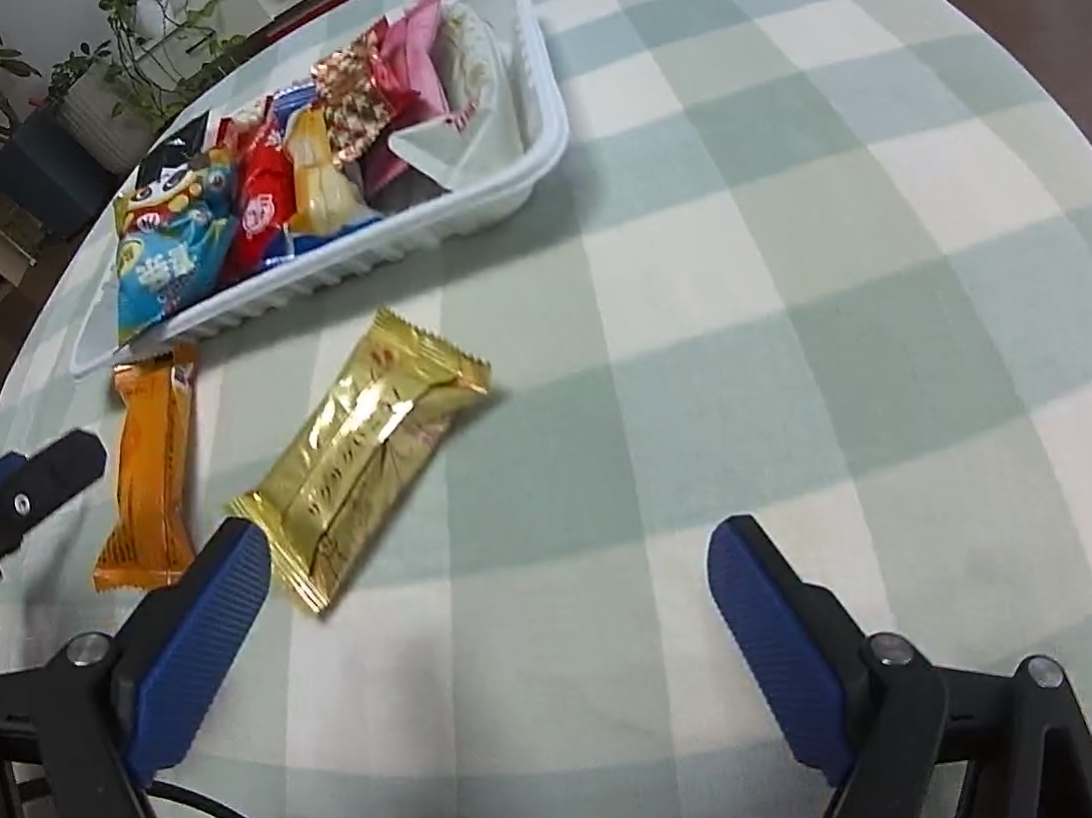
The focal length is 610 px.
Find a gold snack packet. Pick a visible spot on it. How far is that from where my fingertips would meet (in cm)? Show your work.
Where the fingertips would meet: pixel (492, 524), depth ≈ 12.9 cm
Gold snack packet: pixel (382, 418), depth ≈ 17.1 cm
Forward = object depth - fingertip depth = 17.1 - 12.9 = 4.2 cm
Right of the fingertips ≈ -3.1 cm
Down from the fingertips ≈ -1.9 cm
Straight-line distance = √(forward² + right² + down²) = √(4.2² + (-3.1)² + (-1.9)²) = 5.6 cm
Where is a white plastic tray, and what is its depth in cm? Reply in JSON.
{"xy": [504, 3], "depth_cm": 28.9}
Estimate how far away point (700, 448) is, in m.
0.145
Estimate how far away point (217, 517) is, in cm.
20.4
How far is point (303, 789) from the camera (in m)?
0.132
